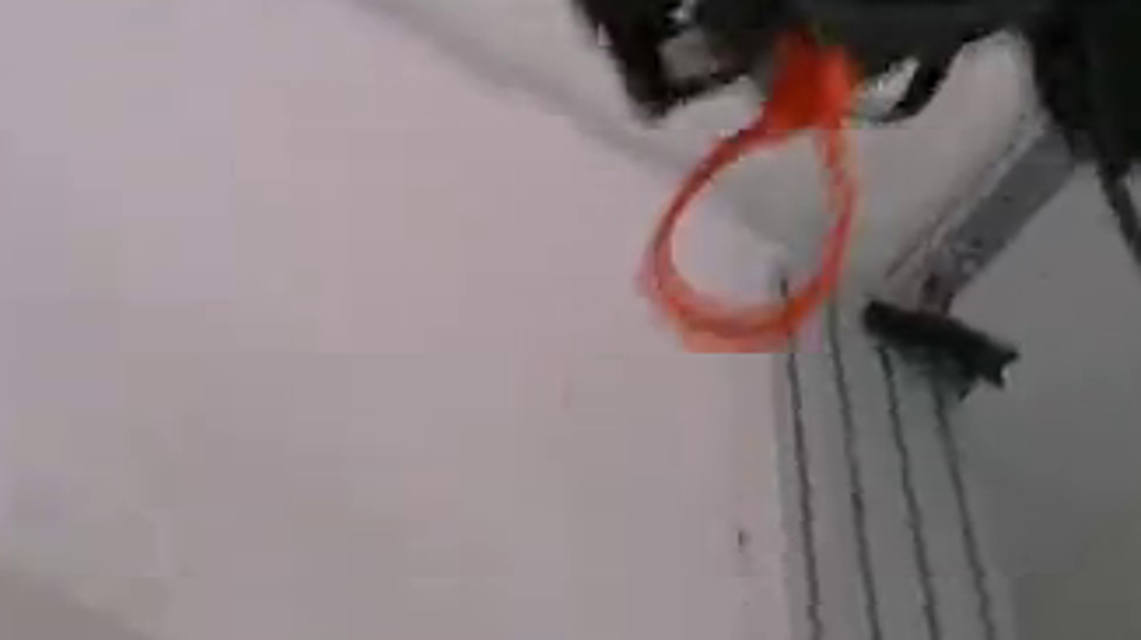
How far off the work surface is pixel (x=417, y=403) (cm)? 0.0cm
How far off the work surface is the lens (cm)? 41.2cm
